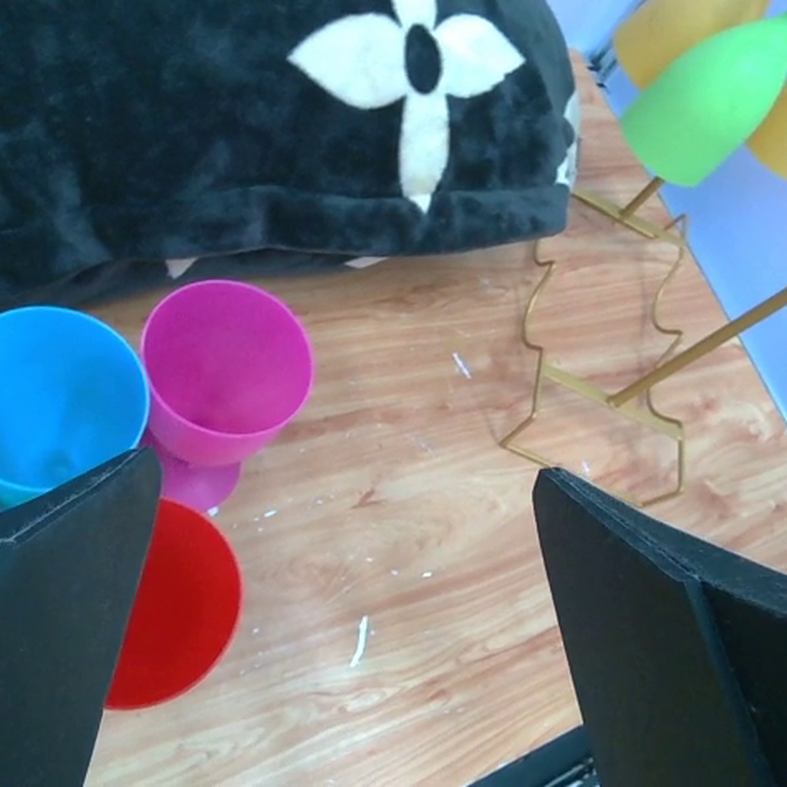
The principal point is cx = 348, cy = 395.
Operator: Measured from the gripper fingertips, where does the red cup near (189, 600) sit? Use centimeters and the camera axes x right, y up, z backward, and give x, y, z.
Robot: (-7.4, -7.9, -15.6)
